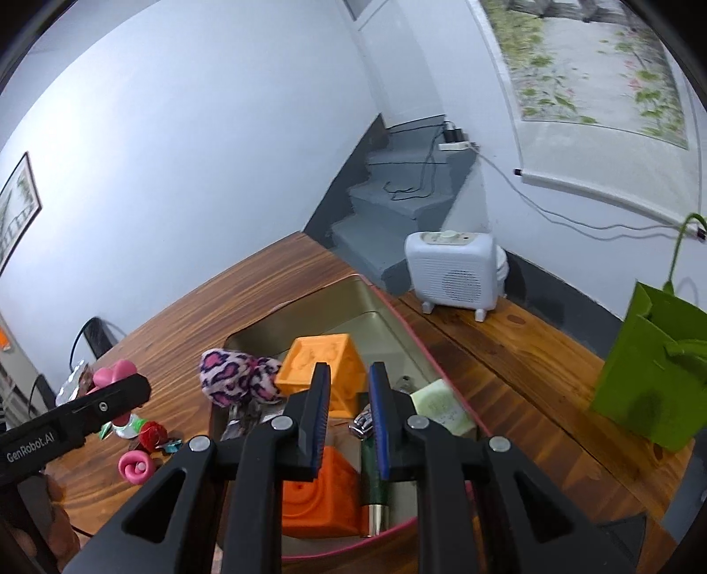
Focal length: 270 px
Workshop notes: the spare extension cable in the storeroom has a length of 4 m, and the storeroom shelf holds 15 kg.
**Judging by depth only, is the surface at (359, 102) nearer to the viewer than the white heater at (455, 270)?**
No

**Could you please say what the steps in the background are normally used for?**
They are normally used for walking up or down between different levels.

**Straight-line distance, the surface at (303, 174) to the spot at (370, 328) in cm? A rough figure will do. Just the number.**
170

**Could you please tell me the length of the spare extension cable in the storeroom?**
The spare extension cable in the storeroom is 4 m long.

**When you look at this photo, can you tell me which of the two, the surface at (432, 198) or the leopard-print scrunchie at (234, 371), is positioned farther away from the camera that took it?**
surface at (432, 198)

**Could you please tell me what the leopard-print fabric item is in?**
A tray with a reddish rim

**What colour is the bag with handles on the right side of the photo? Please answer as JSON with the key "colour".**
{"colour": "green"}

